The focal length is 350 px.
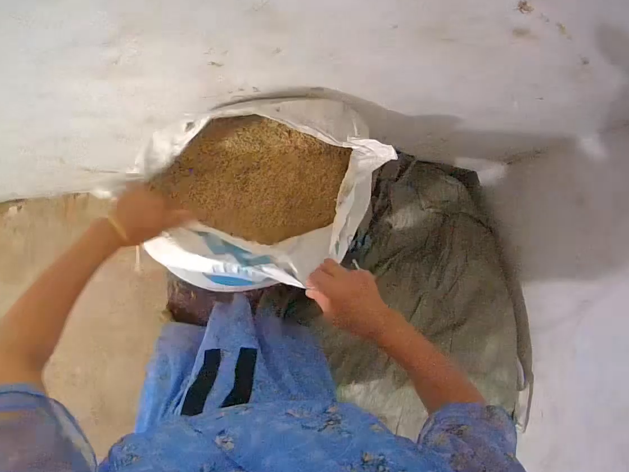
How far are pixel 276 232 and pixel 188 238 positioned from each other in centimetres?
15.8

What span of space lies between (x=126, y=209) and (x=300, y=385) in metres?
0.394

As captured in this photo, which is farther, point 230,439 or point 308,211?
point 308,211

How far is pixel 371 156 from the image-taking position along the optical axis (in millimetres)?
546

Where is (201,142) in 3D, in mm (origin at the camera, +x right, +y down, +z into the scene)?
(-182, -158, 541)

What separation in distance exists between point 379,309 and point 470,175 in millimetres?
896

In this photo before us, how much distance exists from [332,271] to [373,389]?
65.6 centimetres

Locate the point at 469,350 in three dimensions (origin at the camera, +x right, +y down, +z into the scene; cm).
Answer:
(46.2, 31.3, 89.5)

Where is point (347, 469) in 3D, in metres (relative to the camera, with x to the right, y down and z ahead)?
(0.033, 0.170, 0.216)

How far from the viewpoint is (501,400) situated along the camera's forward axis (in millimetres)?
816

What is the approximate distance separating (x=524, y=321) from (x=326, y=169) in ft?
2.635

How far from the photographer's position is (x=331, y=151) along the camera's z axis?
602mm

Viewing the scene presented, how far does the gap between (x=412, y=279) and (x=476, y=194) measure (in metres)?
0.391

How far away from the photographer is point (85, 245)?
0.342 metres

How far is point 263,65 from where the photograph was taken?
1.603ft

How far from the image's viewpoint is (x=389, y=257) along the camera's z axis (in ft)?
3.515

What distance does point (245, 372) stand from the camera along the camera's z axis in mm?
519

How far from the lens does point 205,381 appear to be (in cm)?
50.2

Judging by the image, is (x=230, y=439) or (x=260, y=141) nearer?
(x=230, y=439)

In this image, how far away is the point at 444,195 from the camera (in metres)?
1.101
